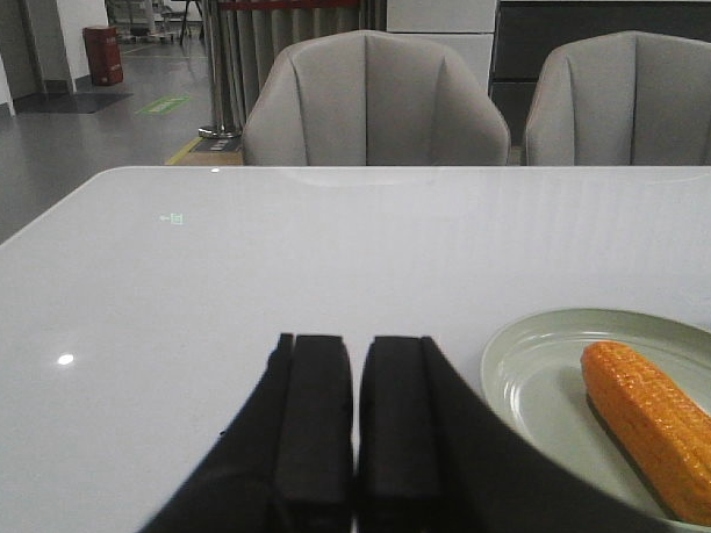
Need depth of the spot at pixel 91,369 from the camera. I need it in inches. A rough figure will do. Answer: Roughly 16 in from the viewpoint.
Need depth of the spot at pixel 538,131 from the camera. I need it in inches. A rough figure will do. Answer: Roughly 40 in from the viewpoint.
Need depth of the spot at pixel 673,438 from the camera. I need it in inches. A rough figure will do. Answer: Roughly 11 in from the viewpoint.
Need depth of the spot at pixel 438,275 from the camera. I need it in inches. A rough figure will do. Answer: Roughly 21 in from the viewpoint.
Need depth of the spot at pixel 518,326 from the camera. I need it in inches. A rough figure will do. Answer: Roughly 16 in from the viewpoint.
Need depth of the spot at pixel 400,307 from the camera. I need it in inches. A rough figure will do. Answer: Roughly 19 in from the viewpoint.
